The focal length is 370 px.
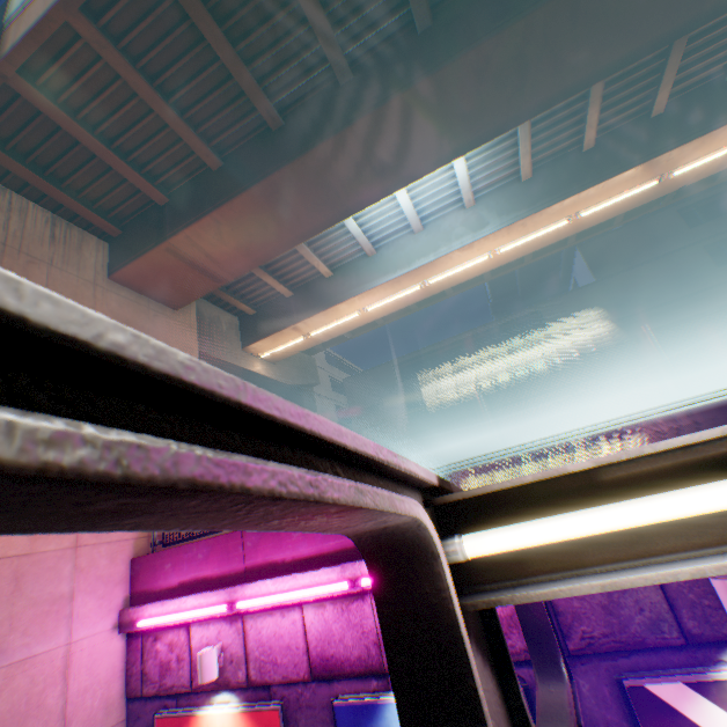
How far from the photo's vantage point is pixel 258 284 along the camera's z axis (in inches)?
529

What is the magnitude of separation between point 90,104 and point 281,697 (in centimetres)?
1137

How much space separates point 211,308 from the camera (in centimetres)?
1355

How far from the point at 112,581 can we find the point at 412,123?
10.9 m

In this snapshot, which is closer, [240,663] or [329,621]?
[329,621]

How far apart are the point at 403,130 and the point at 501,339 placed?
22.0m

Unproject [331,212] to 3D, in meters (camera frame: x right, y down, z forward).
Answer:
(-0.80, -3.77, 9.24)

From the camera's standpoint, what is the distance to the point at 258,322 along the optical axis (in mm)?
14430

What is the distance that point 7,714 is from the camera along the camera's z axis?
211 inches

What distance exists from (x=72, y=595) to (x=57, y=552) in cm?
80

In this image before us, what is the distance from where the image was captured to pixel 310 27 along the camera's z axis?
706 centimetres

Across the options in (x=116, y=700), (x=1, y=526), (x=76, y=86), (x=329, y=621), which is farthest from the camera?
(x=76, y=86)

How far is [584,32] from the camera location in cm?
677

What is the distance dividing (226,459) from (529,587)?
1.38 metres

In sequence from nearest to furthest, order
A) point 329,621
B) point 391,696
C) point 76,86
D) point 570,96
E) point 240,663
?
point 391,696 → point 329,621 → point 240,663 → point 76,86 → point 570,96

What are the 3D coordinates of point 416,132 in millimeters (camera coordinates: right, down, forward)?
(1100, -4848, 7801)

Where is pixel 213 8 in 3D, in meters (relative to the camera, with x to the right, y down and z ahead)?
(-2.71, -6.39, 6.68)

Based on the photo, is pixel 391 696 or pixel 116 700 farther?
pixel 116 700

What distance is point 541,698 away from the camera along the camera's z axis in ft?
10.4

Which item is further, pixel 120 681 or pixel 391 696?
pixel 120 681

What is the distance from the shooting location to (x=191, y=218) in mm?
8779

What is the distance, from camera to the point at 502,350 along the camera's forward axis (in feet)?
85.6

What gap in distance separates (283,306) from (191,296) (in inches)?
149
